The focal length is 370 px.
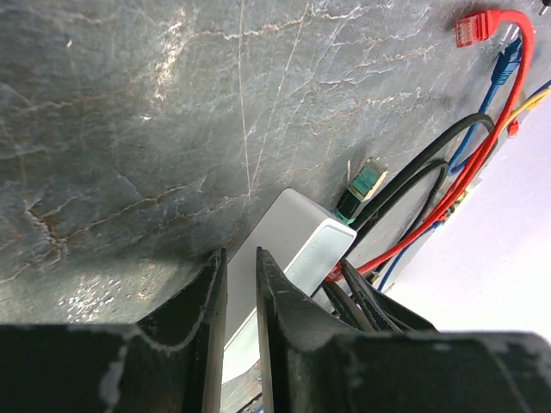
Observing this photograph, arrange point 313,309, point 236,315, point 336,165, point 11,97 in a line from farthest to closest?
point 336,165 → point 236,315 → point 313,309 → point 11,97

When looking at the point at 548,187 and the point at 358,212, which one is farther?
the point at 548,187

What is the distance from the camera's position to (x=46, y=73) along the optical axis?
2.38 inches

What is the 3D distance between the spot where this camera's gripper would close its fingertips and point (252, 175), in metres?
0.035

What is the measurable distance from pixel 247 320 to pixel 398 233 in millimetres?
363

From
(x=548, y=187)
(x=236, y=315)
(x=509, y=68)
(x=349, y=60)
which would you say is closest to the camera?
(x=349, y=60)

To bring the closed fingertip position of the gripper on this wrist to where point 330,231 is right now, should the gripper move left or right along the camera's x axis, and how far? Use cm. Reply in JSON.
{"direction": "right", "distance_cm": 3.7}

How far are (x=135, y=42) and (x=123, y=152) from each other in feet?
0.081

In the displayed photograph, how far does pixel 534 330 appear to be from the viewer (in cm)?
84.1

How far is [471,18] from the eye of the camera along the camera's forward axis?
0.615 feet

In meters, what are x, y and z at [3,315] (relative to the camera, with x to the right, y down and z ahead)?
(-0.066, 0.026, 0.085)

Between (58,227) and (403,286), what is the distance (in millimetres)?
997

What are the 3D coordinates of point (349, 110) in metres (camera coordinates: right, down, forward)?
(0.030, -0.040, 0.158)

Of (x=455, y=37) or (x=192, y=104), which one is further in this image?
(x=455, y=37)

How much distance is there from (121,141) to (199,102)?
0.022m

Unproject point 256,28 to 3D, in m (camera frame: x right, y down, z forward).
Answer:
(-0.005, -0.043, 0.091)

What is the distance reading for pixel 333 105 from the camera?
0.144 m

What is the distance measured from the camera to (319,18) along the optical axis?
0.107 m

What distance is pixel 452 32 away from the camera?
0.189m

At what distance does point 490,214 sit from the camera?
86.0 cm

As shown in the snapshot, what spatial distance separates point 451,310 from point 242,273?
0.911 metres

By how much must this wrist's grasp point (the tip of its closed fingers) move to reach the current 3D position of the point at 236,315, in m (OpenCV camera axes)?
(-0.003, 0.027, 0.008)

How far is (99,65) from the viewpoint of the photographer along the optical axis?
0.067m

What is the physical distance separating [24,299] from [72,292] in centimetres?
1.3

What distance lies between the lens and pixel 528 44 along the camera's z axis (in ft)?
0.878

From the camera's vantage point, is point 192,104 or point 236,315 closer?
point 192,104

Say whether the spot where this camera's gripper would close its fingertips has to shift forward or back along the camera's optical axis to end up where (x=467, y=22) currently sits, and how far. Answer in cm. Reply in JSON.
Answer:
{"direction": "forward", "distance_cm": 4.0}
